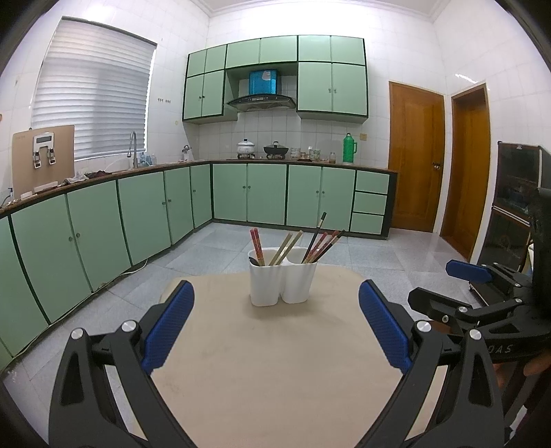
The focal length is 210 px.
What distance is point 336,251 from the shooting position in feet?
6.585

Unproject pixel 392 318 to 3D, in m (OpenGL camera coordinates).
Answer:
(0.051, -0.041, -0.077)

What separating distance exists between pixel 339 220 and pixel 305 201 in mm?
436

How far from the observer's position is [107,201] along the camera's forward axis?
1120 millimetres

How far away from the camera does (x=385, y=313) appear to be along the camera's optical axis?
8.2 centimetres

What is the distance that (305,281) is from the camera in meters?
0.476

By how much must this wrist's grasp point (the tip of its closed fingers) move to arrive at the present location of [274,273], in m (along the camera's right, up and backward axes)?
(-0.005, -0.068, -0.315)

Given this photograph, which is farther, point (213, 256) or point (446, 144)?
point (446, 144)

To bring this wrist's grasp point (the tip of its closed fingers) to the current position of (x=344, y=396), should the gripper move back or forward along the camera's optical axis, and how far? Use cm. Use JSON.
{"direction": "forward", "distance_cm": 12.1}

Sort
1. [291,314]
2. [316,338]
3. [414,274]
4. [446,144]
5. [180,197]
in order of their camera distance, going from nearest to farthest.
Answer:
[316,338] → [291,314] → [414,274] → [180,197] → [446,144]

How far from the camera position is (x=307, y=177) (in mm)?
2266

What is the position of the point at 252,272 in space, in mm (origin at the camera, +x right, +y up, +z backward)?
(-54, -100, -448)

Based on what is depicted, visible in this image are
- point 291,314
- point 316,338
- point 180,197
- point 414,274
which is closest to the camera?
point 316,338

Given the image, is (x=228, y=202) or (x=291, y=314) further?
(x=228, y=202)

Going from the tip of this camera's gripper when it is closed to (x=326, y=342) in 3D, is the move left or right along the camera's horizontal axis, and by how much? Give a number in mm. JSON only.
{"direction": "right", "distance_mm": 101}

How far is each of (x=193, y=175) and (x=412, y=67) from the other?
3.348 meters

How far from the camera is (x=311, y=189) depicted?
229.5 centimetres

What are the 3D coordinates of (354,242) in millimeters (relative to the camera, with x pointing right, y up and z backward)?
(849, -181, -2205)

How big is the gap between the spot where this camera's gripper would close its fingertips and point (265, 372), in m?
0.286

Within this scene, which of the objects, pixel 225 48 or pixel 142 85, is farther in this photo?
pixel 225 48

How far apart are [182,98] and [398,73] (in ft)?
10.069

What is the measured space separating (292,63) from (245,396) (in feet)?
9.197

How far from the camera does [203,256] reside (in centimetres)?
180.4

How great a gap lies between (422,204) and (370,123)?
137.1cm

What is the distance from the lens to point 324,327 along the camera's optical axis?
0.419 meters

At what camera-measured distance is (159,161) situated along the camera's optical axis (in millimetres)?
2225

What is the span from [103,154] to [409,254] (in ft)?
10.619
